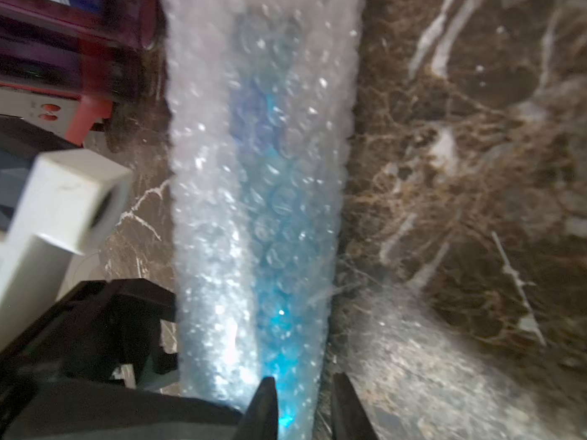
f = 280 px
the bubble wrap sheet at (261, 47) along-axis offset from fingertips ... 38 mm
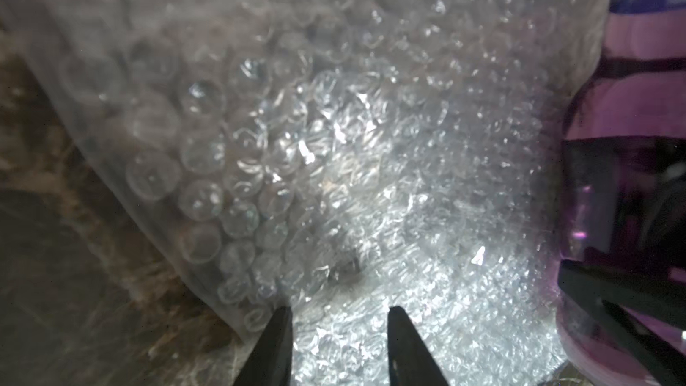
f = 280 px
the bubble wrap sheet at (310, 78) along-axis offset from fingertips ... 15 mm
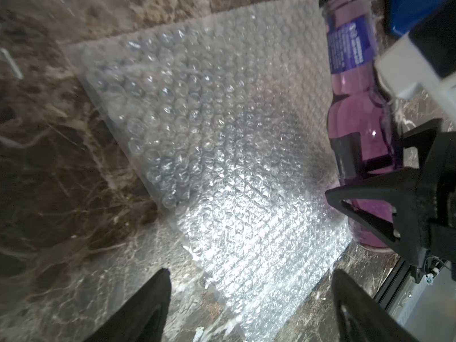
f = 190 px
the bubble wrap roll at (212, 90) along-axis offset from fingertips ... 89 mm
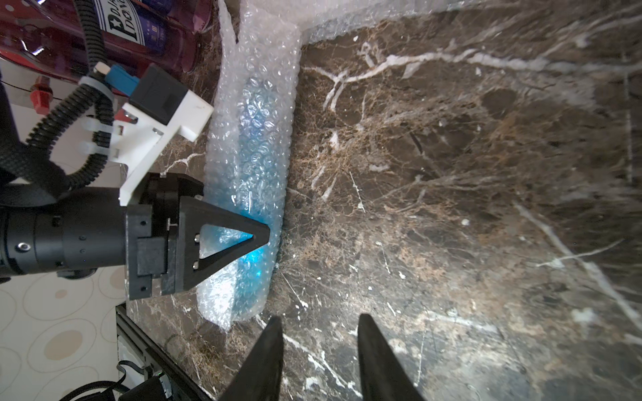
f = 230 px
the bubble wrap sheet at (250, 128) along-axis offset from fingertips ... 134 mm
